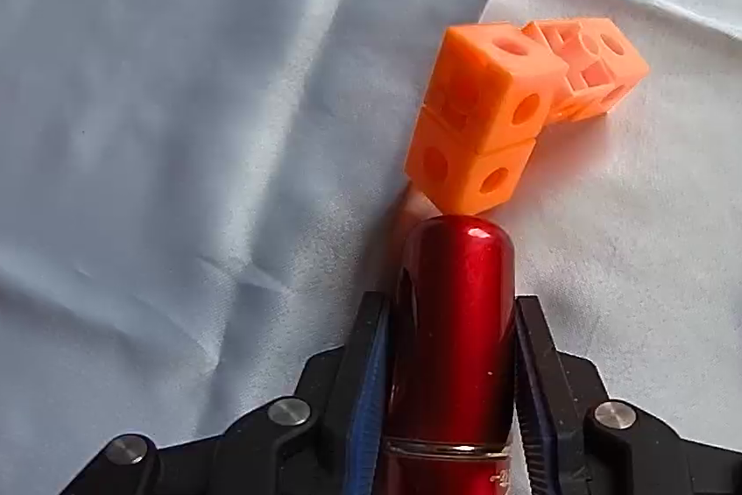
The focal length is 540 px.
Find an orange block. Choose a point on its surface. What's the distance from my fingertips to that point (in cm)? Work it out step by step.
Where the fingertips would meet: at (450, 319), depth ≈ 12.9 cm
Orange block: at (461, 180), depth ≈ 11.2 cm
Forward = object depth - fingertip depth = 11.2 - 12.9 = -1.7 cm
Right of the fingertips ≈ 0.2 cm
Down from the fingertips ≈ -3.5 cm
Straight-line distance = sqrt(forward^2 + right^2 + down^2) = sqrt((-1.7)^2 + 0.2^2 + (-3.5)^2) = 3.9 cm
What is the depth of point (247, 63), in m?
0.143
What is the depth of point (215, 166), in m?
0.131
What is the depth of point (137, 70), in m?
0.141
